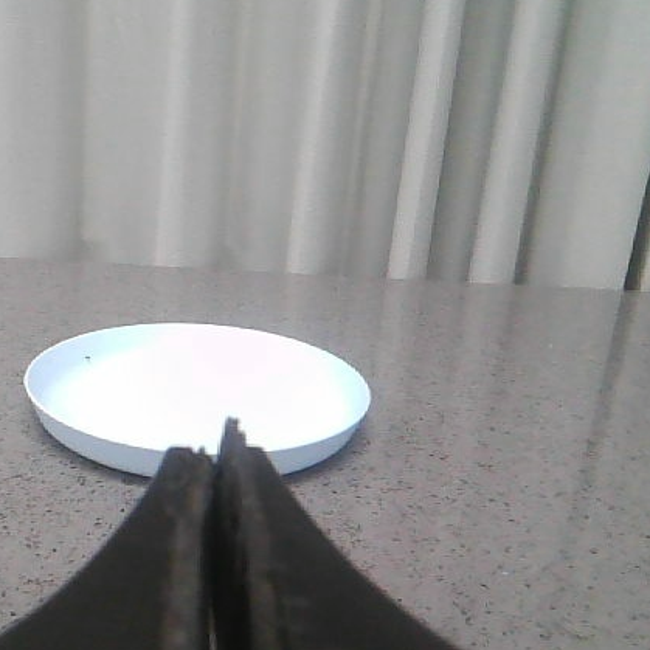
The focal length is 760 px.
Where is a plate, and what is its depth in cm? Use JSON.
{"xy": [126, 393], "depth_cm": 43.6}
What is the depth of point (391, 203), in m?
0.755
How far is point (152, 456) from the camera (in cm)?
32.8
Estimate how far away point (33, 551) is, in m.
0.285
